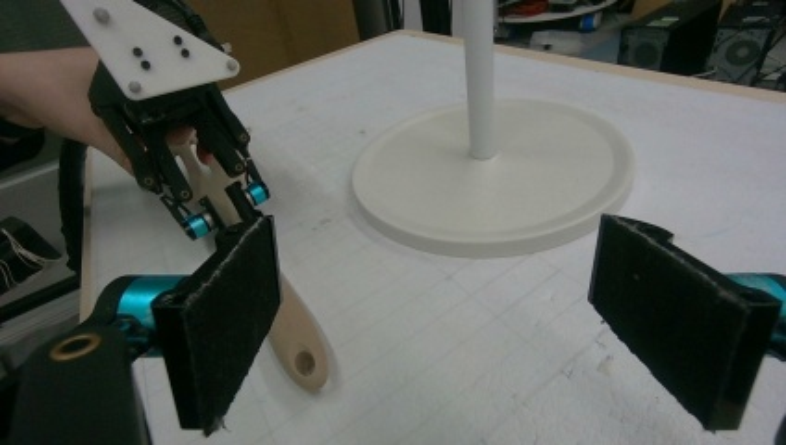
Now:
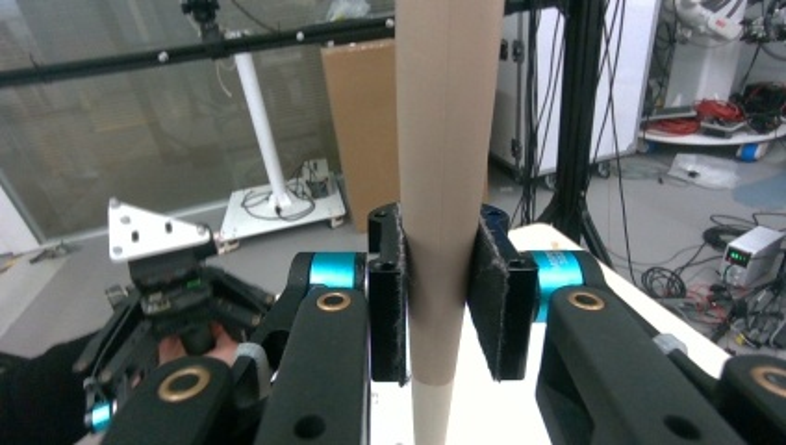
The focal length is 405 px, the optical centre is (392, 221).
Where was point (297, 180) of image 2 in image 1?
hidden
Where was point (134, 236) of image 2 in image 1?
moved
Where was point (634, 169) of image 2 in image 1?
hidden
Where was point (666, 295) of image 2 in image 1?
hidden
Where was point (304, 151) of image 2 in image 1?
hidden
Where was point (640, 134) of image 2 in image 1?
[500, 19]
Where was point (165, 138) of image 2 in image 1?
out of view
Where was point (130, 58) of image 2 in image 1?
out of view
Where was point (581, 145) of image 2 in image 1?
[439, 1]
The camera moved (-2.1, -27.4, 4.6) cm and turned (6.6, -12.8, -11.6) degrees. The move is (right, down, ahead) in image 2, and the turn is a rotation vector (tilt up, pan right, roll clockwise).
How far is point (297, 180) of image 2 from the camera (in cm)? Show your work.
Same point in image 1: hidden, so can't triangulate
Depth: about 251.3 cm
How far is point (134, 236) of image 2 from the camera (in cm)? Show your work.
Same point in image 1: it moved, so can't triangulate
Depth: about 28.4 cm
